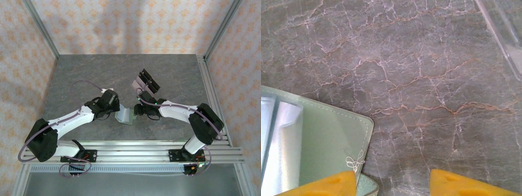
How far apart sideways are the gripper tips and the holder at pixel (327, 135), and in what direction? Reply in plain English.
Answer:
5.0 cm to the left.
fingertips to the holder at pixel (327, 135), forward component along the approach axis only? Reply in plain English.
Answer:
About 5.1 cm along the axis.
